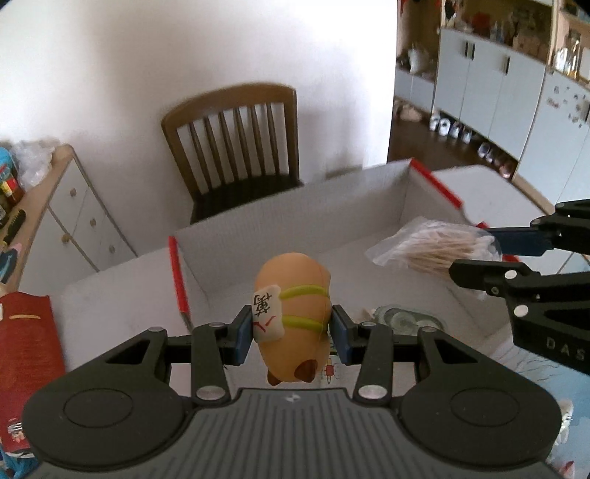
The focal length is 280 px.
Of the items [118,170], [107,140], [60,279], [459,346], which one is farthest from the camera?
[118,170]

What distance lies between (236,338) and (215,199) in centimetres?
91.6

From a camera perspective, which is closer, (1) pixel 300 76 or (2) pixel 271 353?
(2) pixel 271 353

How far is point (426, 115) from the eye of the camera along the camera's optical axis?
2.159 meters

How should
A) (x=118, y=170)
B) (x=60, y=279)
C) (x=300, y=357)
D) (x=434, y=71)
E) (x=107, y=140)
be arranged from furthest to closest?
(x=434, y=71) > (x=118, y=170) > (x=107, y=140) > (x=60, y=279) > (x=300, y=357)

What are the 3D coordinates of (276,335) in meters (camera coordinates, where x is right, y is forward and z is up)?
(-0.007, 0.131, -0.045)

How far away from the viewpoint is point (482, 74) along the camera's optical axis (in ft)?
4.549

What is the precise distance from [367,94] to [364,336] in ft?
3.729

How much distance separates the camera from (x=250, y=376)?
0.250 meters

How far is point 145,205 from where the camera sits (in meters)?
0.974

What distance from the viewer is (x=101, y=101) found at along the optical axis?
2.089 ft

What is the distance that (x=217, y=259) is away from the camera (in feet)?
0.916

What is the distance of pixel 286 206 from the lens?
269 mm

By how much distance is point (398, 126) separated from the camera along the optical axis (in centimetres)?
218.1

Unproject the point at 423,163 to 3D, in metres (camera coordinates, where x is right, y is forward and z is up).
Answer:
(0.976, 1.799, 0.598)

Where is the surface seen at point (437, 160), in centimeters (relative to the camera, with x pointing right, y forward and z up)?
(112.1, 182.2, 64.9)

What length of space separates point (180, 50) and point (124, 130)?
0.323m

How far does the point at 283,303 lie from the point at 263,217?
14.4 centimetres

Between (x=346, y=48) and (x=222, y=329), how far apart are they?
1.061 metres

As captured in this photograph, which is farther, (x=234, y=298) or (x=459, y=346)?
(x=234, y=298)

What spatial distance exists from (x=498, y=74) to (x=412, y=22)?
1176 mm

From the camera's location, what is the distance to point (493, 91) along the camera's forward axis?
1374 mm

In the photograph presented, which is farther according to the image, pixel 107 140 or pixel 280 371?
pixel 107 140
